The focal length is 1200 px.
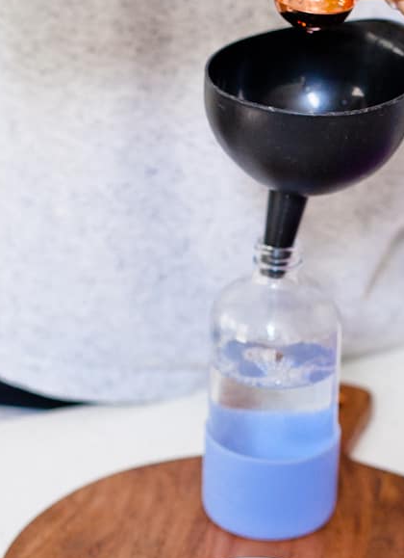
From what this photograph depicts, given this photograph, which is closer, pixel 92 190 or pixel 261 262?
pixel 261 262

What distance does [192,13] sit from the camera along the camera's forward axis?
1.02 metres

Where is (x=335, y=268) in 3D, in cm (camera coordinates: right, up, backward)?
(13, 1, -112)

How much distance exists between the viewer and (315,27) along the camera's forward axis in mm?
785

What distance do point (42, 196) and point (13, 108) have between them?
80 mm

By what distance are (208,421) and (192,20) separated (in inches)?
13.5

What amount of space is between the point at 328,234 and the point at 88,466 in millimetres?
309

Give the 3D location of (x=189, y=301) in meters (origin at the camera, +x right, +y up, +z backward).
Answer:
(-0.01, -0.02, -1.11)

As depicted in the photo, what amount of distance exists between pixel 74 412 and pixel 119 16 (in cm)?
35

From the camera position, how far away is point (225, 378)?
909 millimetres

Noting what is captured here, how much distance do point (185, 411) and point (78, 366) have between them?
11 centimetres

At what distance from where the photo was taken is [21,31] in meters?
1.03

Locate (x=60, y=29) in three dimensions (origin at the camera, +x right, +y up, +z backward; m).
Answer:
(-0.12, 0.21, -1.02)

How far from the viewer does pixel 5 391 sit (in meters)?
1.15

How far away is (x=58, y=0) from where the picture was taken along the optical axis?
1.01m

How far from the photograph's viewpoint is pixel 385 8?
105 cm

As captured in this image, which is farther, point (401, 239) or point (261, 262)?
point (401, 239)

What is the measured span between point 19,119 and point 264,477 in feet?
1.29

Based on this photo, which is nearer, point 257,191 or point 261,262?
point 261,262

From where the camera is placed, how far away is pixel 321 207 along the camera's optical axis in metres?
1.10

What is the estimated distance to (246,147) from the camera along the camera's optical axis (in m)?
0.78
